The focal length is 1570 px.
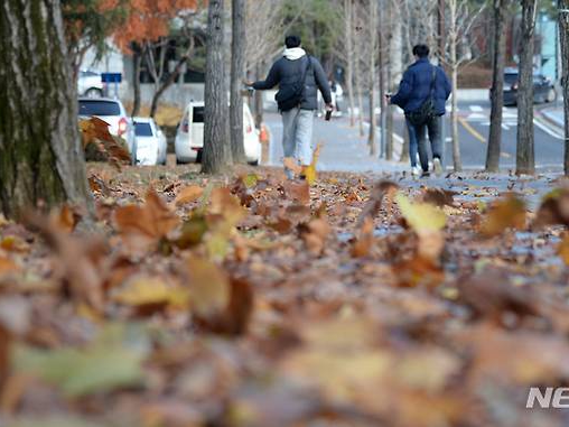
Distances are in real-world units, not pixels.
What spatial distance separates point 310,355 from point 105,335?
52 cm

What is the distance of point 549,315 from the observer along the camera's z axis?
14.3 ft

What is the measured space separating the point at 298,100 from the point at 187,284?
499 inches

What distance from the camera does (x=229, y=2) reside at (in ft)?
184

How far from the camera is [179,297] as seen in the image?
15.0 feet

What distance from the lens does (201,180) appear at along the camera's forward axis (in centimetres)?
1905

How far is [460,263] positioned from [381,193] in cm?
131

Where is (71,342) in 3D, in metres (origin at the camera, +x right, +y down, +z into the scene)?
(-0.53, 0.32, 3.90)

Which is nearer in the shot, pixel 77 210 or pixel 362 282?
pixel 362 282

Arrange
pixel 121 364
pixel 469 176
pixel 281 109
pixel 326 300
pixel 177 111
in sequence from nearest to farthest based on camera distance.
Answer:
pixel 121 364 → pixel 326 300 → pixel 281 109 → pixel 469 176 → pixel 177 111

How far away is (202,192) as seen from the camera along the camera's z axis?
10707 millimetres

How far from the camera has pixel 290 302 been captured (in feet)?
15.8

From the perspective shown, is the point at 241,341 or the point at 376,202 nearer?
the point at 241,341

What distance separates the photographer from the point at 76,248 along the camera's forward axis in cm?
461

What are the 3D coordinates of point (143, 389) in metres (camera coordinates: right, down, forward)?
(-0.32, 0.40, 3.57)

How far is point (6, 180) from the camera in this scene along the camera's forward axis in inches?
324

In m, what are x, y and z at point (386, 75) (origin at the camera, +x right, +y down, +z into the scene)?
(3.80, -5.11, 58.01)

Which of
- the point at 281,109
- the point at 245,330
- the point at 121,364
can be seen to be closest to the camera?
the point at 121,364

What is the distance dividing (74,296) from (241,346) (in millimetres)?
770

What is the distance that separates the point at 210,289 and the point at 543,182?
16115 mm

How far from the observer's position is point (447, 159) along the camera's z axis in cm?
5017

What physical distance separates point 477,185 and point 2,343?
15.4m

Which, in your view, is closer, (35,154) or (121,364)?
(121,364)
